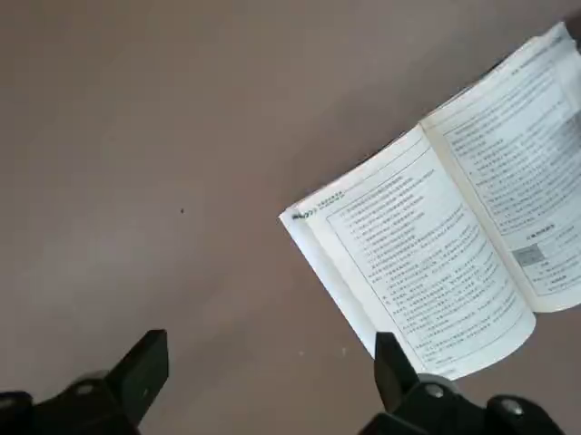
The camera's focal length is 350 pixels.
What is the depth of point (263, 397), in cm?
38.1
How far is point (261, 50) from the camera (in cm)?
33.2
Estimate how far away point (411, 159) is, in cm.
31.6
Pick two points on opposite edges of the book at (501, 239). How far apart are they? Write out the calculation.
Actual span ≈ 23.9 cm
Edges: (420, 121), (551, 311)
Apparent span = √((551 - 420)² + (311 - 121)²) = 231 px
